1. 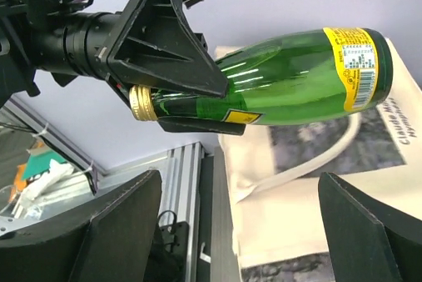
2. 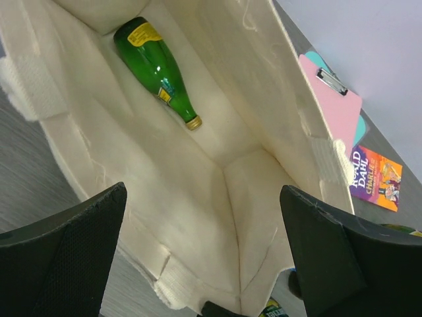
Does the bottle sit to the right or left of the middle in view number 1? Right.
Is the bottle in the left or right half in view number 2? Left.
